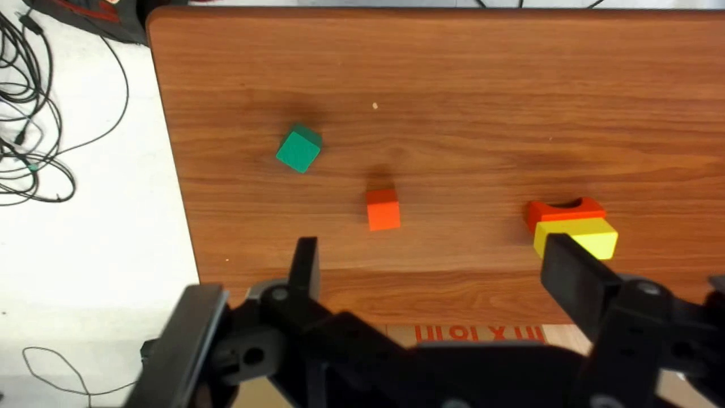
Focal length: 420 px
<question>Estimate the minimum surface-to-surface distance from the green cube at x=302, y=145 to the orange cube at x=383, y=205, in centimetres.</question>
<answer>6.6</answer>
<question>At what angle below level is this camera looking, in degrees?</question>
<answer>61</answer>
